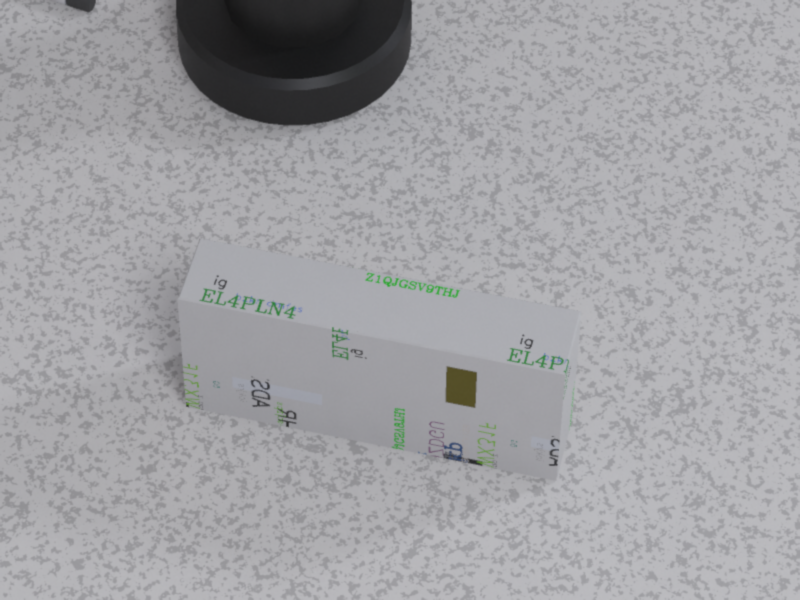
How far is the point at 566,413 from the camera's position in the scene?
1.42 m

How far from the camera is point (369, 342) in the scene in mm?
1390

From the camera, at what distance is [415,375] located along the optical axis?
1.40 metres

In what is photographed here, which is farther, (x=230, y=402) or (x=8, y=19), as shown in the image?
(x=8, y=19)

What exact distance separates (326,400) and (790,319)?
239 millimetres

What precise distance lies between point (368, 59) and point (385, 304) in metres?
0.20

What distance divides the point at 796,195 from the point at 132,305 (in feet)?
1.12

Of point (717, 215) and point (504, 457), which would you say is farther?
point (717, 215)

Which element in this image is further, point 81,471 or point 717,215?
point 717,215

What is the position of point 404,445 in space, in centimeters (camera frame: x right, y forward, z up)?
(0.2, 144.6, -6.9)

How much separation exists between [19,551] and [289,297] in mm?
172

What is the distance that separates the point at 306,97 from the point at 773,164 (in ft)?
0.79

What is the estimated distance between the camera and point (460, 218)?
1539 millimetres

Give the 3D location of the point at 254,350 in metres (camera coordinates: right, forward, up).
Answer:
(-0.067, 1.415, -0.023)

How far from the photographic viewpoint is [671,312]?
150.3 centimetres

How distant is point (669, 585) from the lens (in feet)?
4.61

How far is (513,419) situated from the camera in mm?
1409

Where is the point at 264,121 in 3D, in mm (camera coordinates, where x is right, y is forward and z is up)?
(-70, 1571, 92)

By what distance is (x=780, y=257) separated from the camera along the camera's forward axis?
1.52 meters

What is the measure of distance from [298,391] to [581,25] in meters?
0.30

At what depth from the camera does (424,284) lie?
1.40 meters
